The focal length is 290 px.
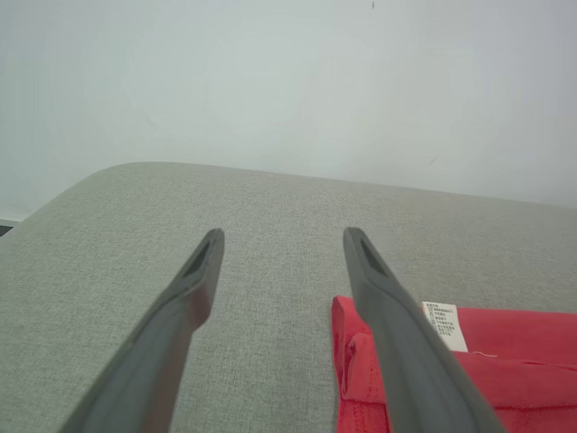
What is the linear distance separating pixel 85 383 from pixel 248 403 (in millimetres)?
104

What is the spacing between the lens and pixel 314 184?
426mm

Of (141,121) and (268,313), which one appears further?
(141,121)

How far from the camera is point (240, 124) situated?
1.912 feet

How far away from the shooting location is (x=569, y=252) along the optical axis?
334 mm

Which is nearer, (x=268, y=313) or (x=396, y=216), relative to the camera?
(x=268, y=313)

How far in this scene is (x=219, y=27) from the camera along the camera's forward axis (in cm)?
50.5

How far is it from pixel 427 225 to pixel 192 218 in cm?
27.0

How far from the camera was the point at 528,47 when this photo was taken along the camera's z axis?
500mm

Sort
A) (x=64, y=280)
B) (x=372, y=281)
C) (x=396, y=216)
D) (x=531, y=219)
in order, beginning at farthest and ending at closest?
(x=531, y=219)
(x=396, y=216)
(x=64, y=280)
(x=372, y=281)

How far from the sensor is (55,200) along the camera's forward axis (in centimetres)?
36.2

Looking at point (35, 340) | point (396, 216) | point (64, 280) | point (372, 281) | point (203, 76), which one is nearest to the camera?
point (372, 281)

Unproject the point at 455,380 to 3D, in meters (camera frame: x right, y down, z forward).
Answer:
(0.033, 0.033, 0.057)

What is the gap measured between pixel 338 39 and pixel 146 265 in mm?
477

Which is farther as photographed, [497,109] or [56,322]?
[497,109]

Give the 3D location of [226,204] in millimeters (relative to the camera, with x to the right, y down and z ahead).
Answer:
(-75, -15, 352)

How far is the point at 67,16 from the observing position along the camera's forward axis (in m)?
0.504

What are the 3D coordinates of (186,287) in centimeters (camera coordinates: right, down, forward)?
(-2.9, 2.0, 8.0)

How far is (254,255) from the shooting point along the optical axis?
0.273m

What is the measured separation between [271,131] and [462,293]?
0.448 metres

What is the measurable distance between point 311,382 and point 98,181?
0.391 metres

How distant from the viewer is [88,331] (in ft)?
0.660

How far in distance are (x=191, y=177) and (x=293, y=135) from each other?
0.250 meters
